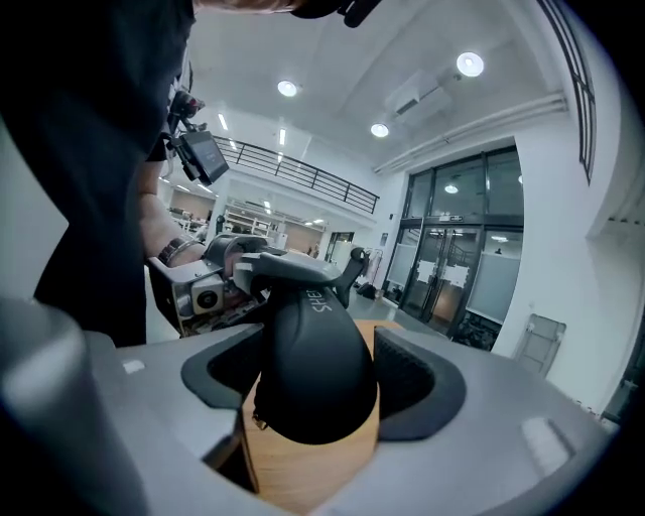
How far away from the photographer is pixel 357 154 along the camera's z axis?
4240 mm

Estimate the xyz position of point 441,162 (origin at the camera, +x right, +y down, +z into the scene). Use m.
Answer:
(3.106, -2.306, 2.920)

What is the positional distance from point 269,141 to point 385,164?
358.4 centimetres

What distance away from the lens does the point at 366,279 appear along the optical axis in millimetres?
4475

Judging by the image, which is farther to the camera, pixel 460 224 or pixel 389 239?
pixel 389 239

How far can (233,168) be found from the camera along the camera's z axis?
3.619 meters

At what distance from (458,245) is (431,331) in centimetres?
188.9

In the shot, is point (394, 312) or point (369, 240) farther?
point (369, 240)

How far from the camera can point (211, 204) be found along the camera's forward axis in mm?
4205

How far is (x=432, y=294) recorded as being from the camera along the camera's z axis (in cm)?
289.0

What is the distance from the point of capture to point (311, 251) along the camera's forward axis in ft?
18.543

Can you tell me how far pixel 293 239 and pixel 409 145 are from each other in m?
4.661

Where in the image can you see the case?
(312, 373)

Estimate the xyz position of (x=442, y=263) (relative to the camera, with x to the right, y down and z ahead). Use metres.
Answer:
(2.727, 0.223, 2.839)

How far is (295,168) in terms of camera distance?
4.145m

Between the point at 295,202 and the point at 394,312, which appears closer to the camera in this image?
the point at 394,312

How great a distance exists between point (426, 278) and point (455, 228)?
1.312 metres

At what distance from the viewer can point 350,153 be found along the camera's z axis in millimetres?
4244
